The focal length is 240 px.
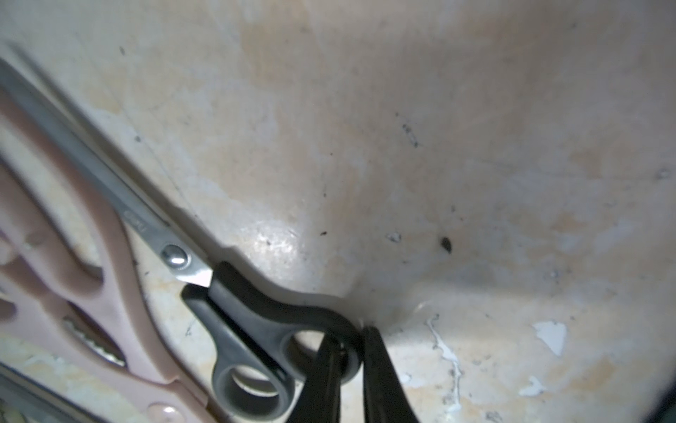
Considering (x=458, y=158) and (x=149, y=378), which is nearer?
(x=458, y=158)

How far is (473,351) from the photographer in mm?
93

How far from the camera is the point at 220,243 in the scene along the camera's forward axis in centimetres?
7.7

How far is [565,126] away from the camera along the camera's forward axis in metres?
0.062

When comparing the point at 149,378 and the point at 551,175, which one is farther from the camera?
the point at 149,378

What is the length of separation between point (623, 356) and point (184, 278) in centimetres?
16.7

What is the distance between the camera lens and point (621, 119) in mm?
61

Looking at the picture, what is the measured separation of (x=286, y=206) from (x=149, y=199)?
0.131 feet

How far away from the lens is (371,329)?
8.8cm

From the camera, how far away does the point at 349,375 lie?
0.088 metres

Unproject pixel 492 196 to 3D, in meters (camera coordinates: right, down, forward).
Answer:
(0.043, -0.003, 0.069)

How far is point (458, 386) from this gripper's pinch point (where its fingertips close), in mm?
52

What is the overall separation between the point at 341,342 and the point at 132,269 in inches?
2.98

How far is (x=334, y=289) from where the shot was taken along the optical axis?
0.080m

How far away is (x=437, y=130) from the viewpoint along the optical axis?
6.3 centimetres

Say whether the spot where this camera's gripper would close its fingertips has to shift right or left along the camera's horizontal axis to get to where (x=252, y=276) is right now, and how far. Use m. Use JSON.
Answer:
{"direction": "left", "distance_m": 0.032}

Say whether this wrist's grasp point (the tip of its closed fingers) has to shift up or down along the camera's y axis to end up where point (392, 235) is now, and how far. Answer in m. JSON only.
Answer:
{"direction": "up", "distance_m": 0.042}

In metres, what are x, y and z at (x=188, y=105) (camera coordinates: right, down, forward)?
(-0.041, -0.025, 0.062)

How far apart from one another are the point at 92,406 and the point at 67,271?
7.7 cm

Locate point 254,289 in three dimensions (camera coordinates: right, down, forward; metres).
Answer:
(-0.032, 0.027, 0.082)

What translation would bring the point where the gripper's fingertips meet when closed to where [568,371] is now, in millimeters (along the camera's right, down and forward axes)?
(90, 12, 1)

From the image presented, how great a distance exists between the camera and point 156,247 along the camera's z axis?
75mm

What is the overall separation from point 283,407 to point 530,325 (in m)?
0.100

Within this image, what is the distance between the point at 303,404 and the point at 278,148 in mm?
64

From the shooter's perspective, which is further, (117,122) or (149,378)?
(149,378)
